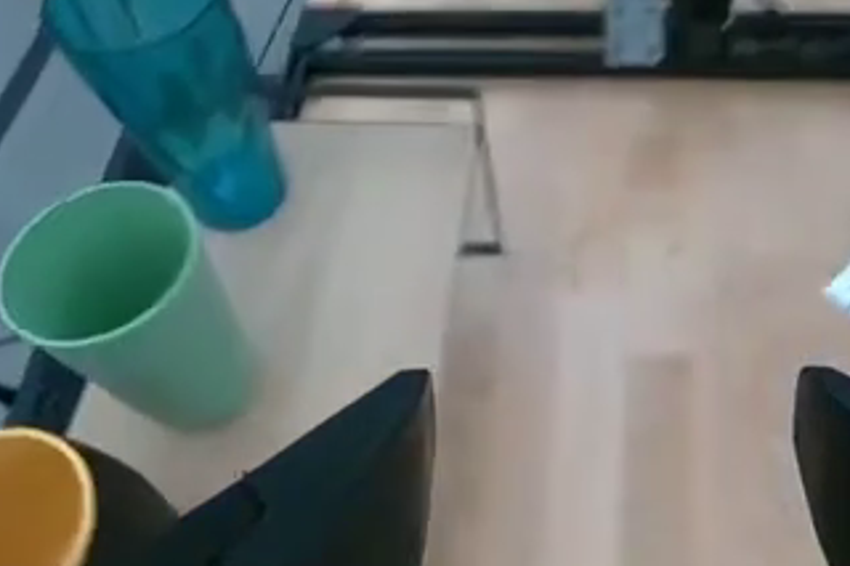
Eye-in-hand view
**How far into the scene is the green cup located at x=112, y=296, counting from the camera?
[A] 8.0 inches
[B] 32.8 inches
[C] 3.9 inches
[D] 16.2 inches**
D

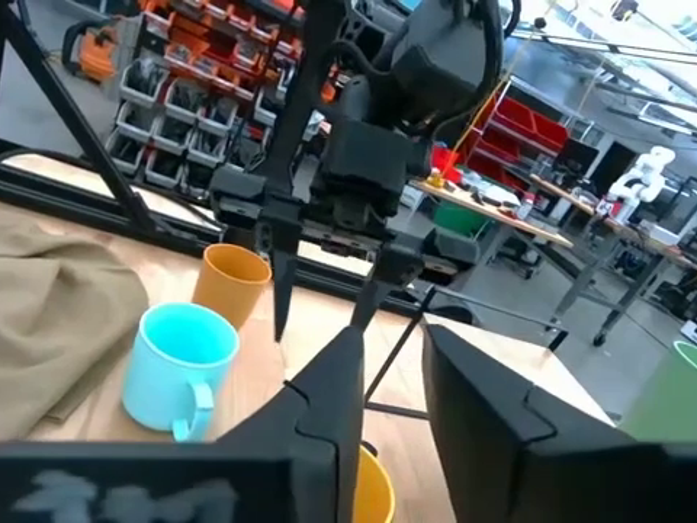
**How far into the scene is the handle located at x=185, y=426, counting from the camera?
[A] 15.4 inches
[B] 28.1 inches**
A

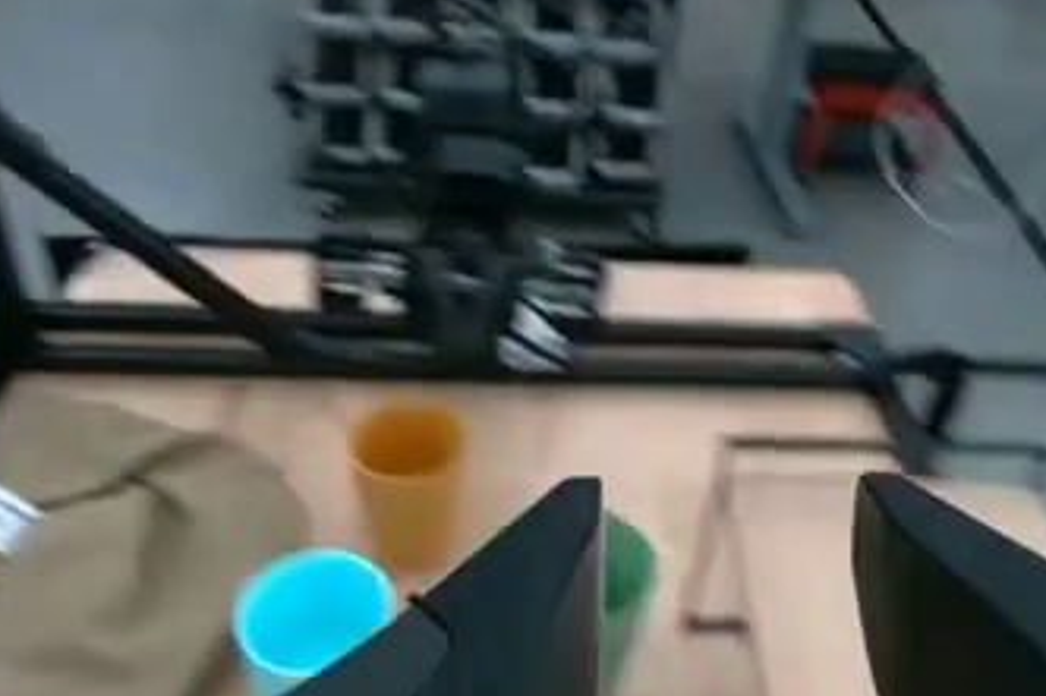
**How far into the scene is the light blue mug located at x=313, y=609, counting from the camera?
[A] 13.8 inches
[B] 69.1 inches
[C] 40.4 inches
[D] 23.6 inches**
D

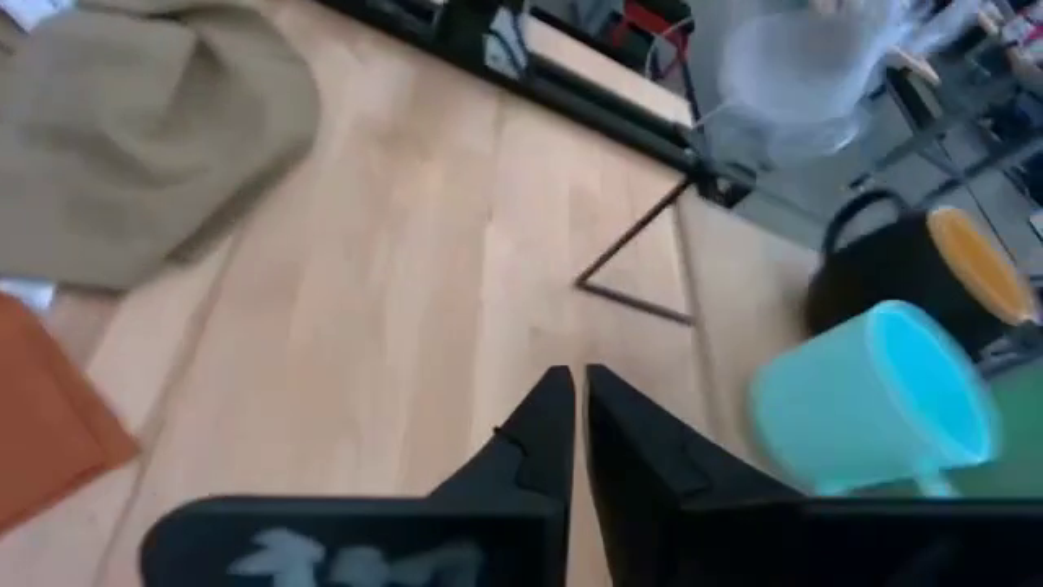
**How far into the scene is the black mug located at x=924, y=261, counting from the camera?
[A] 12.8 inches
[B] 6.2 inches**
A

